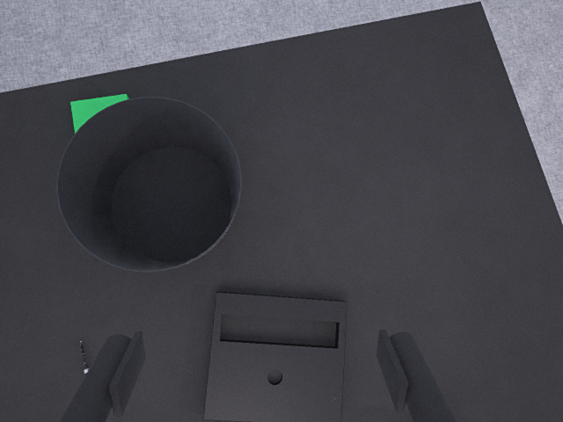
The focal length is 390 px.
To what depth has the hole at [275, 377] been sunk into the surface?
0.6 cm
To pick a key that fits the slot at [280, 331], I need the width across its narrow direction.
2.4 cm
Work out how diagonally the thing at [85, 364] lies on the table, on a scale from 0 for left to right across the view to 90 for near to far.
74 degrees
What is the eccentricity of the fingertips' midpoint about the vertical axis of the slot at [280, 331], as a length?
4.3 cm
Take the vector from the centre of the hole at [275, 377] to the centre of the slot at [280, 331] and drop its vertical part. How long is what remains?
4.0 cm
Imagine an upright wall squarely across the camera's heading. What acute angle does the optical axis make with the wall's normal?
79 degrees
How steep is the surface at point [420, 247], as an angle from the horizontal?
0 degrees
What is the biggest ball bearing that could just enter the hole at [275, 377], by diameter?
1.4 cm
